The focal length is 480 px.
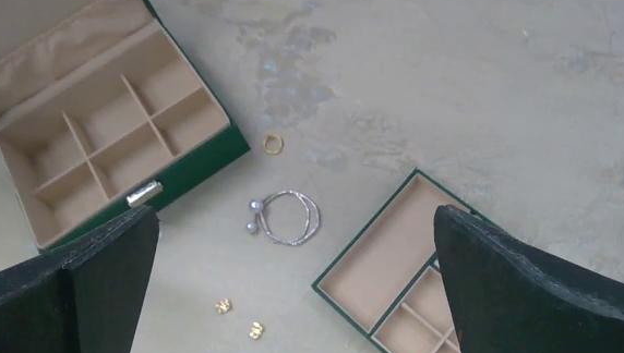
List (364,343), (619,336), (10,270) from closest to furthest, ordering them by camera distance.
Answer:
(619,336), (10,270), (364,343)

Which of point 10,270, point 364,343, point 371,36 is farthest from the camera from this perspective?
point 371,36

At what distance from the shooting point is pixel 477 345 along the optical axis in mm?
116

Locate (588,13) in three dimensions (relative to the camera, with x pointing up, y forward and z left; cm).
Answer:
(18.6, 54.1, -31.6)

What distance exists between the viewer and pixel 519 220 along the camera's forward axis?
0.459 m

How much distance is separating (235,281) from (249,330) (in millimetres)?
50

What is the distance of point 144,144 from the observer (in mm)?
541

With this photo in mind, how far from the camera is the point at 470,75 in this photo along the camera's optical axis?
529 millimetres

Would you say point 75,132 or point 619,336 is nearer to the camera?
point 619,336

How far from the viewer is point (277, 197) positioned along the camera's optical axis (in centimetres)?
50.2

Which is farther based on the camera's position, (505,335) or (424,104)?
(424,104)

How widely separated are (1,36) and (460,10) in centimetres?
51.0

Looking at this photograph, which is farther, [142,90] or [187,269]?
[142,90]

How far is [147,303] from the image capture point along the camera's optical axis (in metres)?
0.475

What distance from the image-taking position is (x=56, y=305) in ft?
0.287

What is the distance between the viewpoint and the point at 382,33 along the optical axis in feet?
1.866

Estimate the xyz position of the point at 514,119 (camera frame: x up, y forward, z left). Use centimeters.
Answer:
(6.0, 50.2, -21.3)

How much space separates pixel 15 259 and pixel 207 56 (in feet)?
1.058

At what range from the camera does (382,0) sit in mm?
588

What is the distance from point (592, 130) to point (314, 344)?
351 millimetres

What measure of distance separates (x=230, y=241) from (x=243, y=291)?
0.054m

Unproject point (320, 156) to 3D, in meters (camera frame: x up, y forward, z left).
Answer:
(0.022, 0.514, -0.009)

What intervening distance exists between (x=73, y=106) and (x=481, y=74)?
46.8 centimetres
